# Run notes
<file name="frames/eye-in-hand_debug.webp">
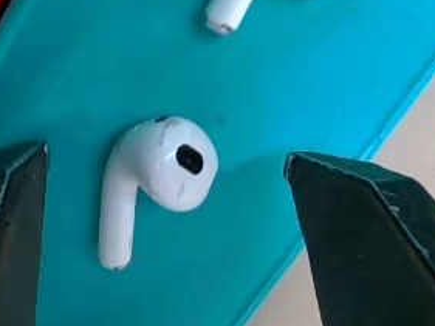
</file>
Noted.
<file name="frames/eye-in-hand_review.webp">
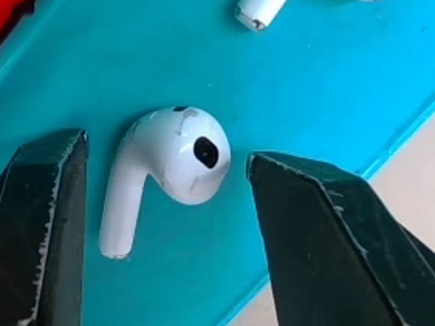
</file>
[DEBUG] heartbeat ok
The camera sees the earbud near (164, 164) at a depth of 95mm.
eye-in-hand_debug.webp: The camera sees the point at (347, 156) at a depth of 120mm.
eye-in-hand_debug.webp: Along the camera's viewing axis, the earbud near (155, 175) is 98mm out.
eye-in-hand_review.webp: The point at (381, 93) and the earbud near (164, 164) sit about 45mm from each other.
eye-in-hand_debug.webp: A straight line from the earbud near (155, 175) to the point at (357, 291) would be 34mm long.
